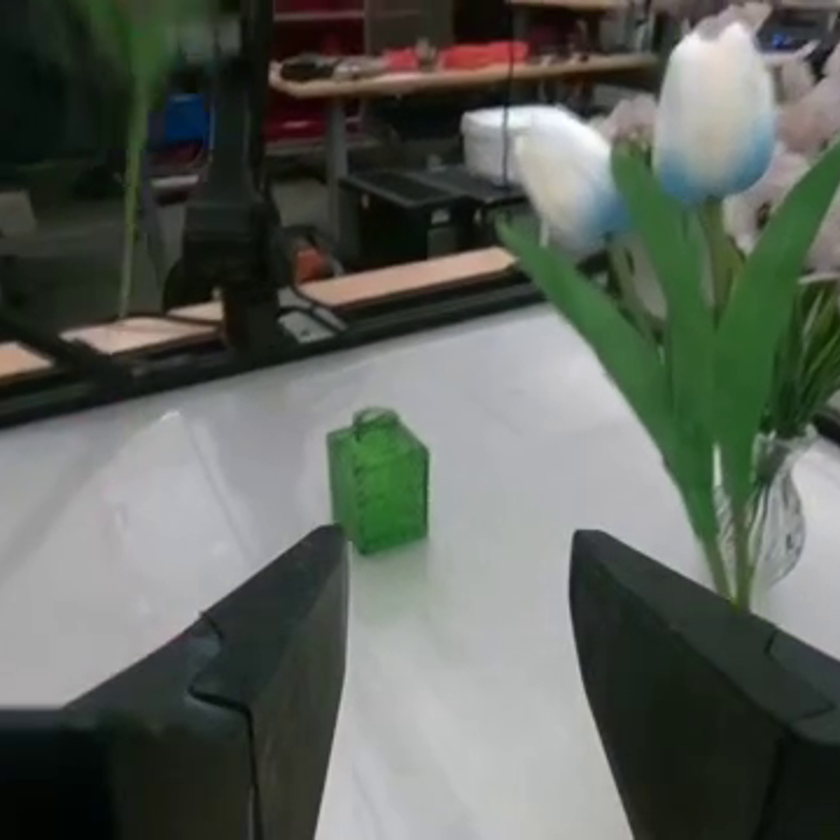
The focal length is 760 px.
The arm must reach the flower near (719, 115), starting from the green vase; which direction across the image is that, right or left? right
Nudge the flower near (719, 115) a little rightward in the picture: are the green vase and the flower near (719, 115) then further apart or closer together? further apart
If the two were slid sideways, each keeping its distance from the camera, until they overlapped in the picture, which of the green vase or the flower near (719, 115) would be partly hidden? the green vase
If you slide a card upward over the picture from the bottom, which of the flower near (719, 115) or the green vase disappears later? the flower
Which side of the photo, bottom or top, should a crop start from so that the green vase disappears before the flower near (719, 115)? bottom
